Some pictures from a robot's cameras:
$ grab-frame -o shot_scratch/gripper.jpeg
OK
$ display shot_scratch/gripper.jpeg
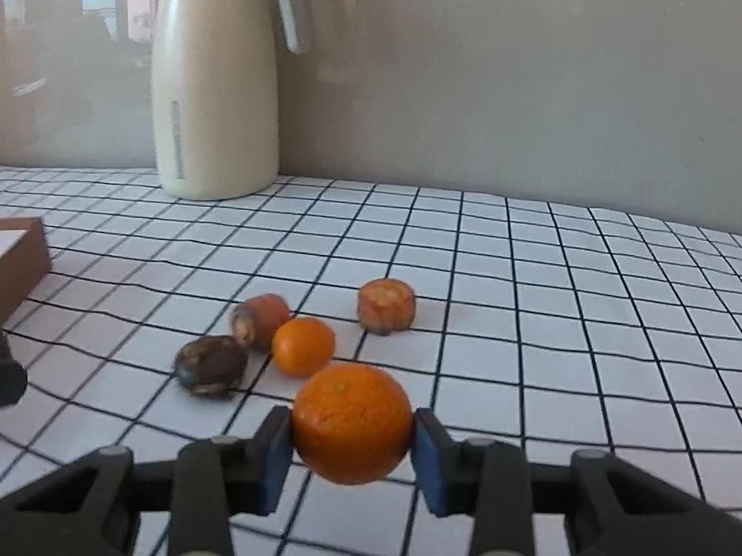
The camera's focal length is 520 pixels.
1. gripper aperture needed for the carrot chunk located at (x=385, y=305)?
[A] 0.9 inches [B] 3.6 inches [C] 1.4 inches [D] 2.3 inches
[C] 1.4 inches
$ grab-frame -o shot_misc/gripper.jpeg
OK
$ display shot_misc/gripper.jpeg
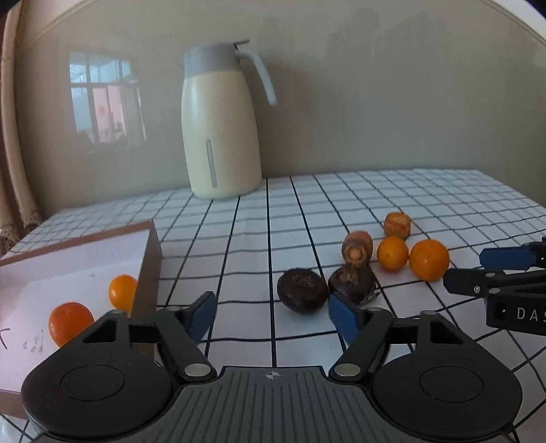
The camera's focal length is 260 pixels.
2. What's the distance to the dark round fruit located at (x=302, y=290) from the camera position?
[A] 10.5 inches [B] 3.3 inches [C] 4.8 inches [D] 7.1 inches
[D] 7.1 inches
